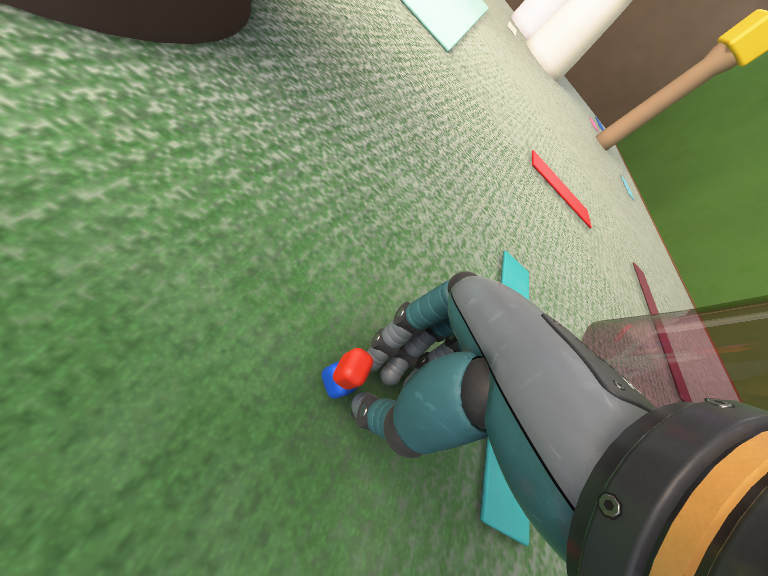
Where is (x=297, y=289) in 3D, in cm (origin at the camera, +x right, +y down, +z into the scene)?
(-5.9, 0.1, 20.3)

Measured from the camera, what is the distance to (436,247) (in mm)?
318

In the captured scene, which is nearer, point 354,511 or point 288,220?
point 354,511

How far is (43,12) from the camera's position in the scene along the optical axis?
0.18m

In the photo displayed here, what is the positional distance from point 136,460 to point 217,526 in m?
0.04

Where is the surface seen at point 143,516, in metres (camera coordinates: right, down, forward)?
(-0.097, 0.092, 0.120)

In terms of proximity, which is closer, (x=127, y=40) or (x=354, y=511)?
(x=354, y=511)

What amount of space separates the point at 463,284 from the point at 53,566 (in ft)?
0.59

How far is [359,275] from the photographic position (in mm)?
239

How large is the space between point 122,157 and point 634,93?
12.714ft

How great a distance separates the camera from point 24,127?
15.2 cm

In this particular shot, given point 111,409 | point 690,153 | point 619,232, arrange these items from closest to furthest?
point 111,409 → point 619,232 → point 690,153

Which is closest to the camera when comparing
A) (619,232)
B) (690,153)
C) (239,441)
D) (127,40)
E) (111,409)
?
(111,409)

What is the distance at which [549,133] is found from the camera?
930 mm

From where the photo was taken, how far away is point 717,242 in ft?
5.16

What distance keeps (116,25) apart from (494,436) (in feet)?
1.06

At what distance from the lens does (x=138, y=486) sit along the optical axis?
0.403 feet

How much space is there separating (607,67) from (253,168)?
12.067 feet

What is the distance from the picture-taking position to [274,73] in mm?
285

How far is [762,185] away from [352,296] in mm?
2483

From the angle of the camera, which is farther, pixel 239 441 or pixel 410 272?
pixel 410 272

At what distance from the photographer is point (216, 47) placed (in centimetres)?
25.5

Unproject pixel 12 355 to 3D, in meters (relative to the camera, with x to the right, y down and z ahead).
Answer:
(-0.147, 0.027, 0.118)
